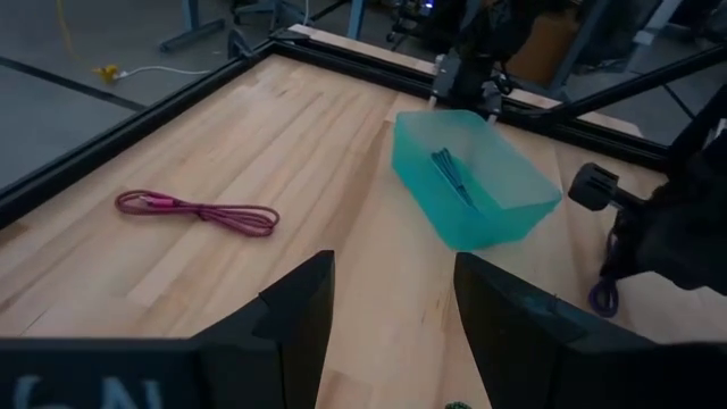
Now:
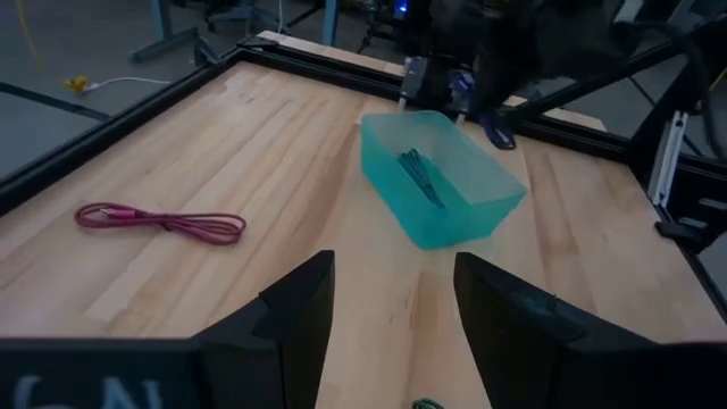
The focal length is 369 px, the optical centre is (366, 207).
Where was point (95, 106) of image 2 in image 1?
[125, 94]
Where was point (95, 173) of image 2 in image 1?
[134, 160]
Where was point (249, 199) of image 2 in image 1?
[281, 192]
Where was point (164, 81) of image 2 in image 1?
[189, 71]
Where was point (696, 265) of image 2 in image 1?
out of view
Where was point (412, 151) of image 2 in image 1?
[444, 151]
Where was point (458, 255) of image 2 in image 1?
on the gripper
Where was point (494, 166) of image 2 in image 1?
[530, 169]
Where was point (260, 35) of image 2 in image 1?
[292, 29]
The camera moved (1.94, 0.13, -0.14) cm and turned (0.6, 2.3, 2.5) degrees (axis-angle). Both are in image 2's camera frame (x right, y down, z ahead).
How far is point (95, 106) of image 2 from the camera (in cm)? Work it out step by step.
Same point in image 1: (125, 94)
Lens distortion: small
With the camera's turn undone = (125, 94) rotated by (-0.6, -2.3, -2.5) degrees = (99, 106)
Disparity in x = 99 - 95 = 4 px, too small to triangulate
Depth by eye ≈ 203.2 cm
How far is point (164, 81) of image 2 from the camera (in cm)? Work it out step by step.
Same point in image 1: (189, 71)
Lens distortion: small
With the camera's turn undone = (189, 71) rotated by (-0.6, -2.3, -2.5) degrees = (165, 81)
Disparity in x = 165 - 164 = 1 px, too small to triangulate
Depth by eye ≈ 237.2 cm
